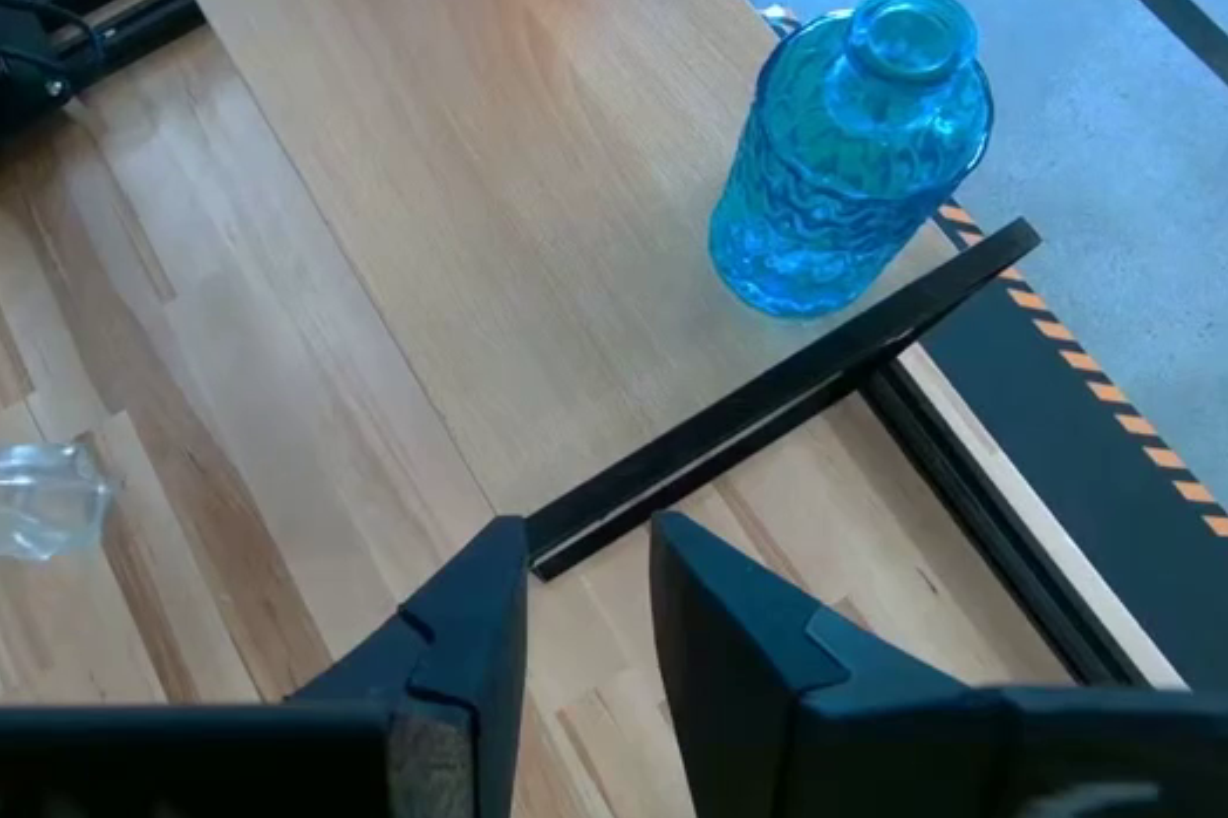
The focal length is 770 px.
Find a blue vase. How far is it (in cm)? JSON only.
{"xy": [868, 120], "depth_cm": 19.1}
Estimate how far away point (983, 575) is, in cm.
39.1
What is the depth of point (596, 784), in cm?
38.1
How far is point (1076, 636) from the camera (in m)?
0.368
